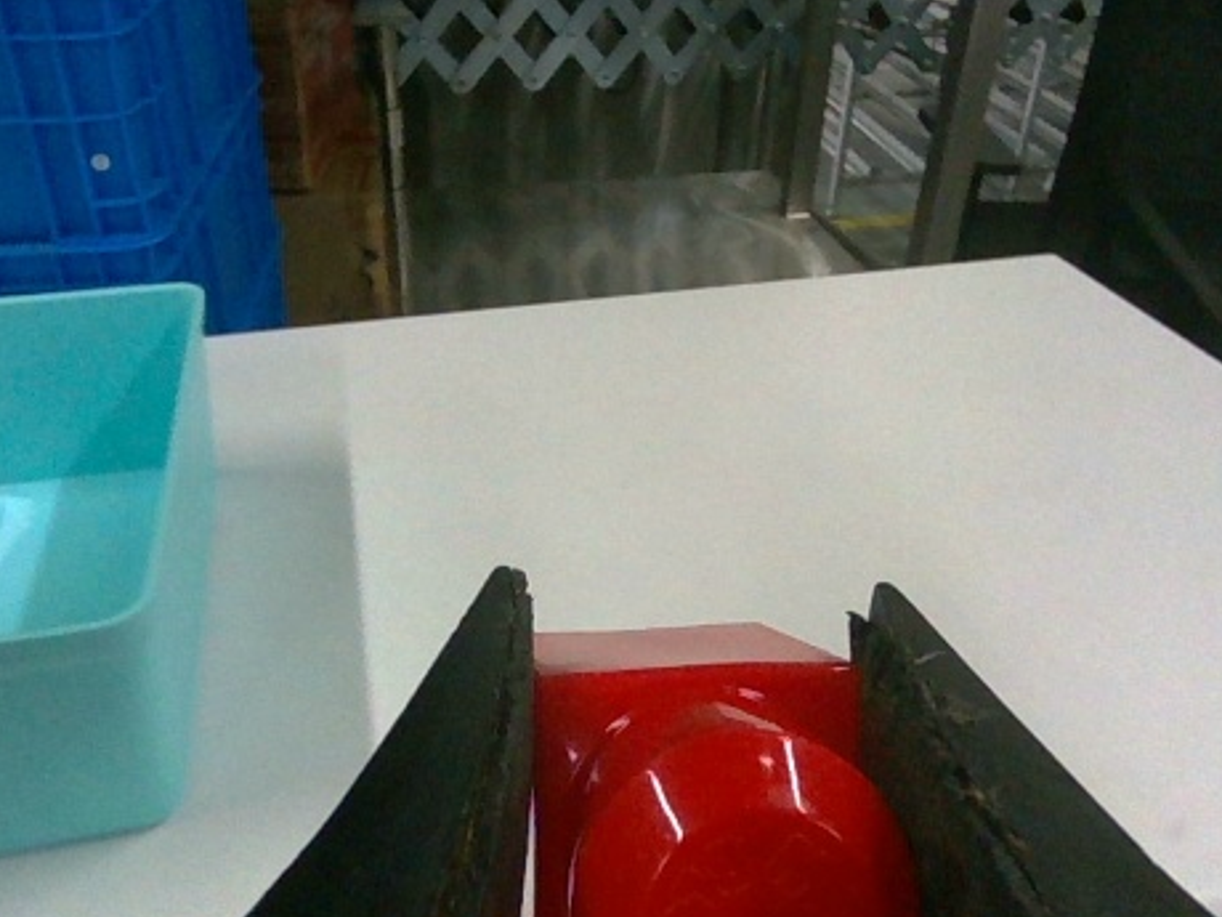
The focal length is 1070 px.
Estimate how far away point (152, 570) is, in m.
0.33
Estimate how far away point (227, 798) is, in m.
0.38
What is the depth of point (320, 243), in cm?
115.3
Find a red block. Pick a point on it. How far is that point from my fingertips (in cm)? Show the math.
Where the fingertips would meet: at (675, 628), depth ≈ 10.1 cm
Red block: at (713, 841), depth ≈ 7.4 cm
Forward = object depth - fingertip depth = 7.4 - 10.1 = -2.7 cm
Right of the fingertips ≈ 0.0 cm
Down from the fingertips ≈ 0.9 cm
Distance = sqrt(forward^2 + right^2 + down^2) = sqrt((-2.7)^2 + 0.0^2 + 0.9^2) = 2.8 cm
